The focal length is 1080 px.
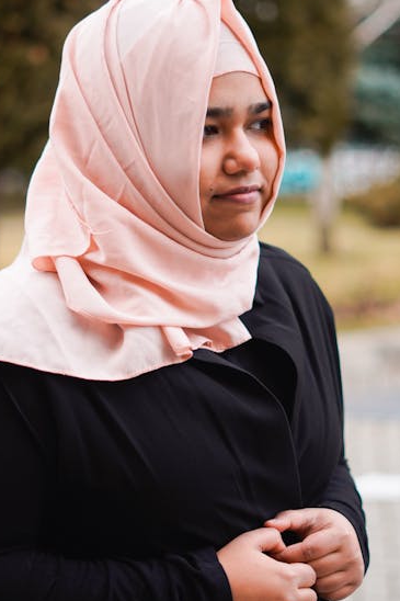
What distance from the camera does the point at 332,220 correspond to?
14451mm

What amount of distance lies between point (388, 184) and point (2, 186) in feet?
21.5

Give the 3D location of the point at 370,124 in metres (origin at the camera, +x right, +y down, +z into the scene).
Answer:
(2.98, -3.07, 19.04)

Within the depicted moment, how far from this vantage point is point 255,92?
70.3 inches

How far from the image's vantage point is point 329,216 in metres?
14.3

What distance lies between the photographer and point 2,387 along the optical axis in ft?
5.28

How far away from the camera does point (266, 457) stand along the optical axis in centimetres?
179

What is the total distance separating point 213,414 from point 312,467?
0.30 meters

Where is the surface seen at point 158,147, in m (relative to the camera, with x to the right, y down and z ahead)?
(-0.07, -0.24, 1.74)

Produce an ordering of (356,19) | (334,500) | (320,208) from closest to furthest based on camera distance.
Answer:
(334,500) < (320,208) < (356,19)

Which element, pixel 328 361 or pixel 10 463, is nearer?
pixel 10 463

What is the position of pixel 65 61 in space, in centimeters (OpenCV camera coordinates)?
(-24, -42, 192)

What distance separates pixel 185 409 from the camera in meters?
1.71

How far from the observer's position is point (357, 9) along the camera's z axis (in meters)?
17.8

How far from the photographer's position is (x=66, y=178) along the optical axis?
6.02 feet

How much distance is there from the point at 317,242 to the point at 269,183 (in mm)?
13123

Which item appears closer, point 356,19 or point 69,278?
point 69,278

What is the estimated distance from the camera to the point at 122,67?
1.77m

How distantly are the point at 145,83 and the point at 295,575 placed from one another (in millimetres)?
825

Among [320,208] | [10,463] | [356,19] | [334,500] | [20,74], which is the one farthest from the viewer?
[356,19]

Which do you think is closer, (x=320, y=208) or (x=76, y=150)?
(x=76, y=150)

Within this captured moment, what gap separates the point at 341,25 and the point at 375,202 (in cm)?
566

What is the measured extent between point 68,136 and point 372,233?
1492cm
